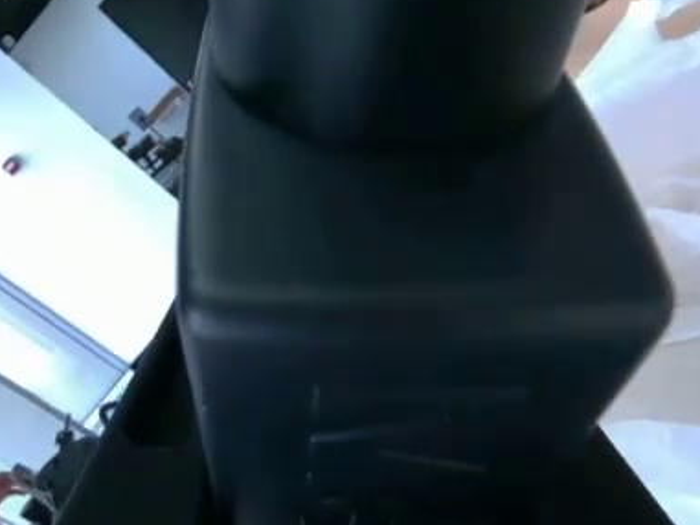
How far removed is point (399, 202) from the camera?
54 millimetres

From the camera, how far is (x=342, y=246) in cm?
5.1

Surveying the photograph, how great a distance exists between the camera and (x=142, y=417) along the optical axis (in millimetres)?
81

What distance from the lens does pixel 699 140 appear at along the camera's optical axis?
43.0cm

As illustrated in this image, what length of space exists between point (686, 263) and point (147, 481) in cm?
37.6

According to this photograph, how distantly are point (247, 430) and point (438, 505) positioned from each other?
0.090 ft

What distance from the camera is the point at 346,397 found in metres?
0.055

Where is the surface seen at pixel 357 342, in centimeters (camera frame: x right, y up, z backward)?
(0.0, -0.7, -4.9)

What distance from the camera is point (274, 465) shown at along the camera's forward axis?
6.3 cm

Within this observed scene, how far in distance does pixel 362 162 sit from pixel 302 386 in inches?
0.84

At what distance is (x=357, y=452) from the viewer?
0.203ft

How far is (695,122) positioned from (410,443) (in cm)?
44.4

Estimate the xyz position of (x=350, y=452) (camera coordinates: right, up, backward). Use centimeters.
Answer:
(0.0, -2.0, -6.2)

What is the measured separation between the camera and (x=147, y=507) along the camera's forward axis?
70 millimetres

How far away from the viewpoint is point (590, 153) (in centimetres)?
6.0

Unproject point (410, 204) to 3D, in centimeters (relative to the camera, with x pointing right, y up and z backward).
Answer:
(0.5, 0.5, -5.4)
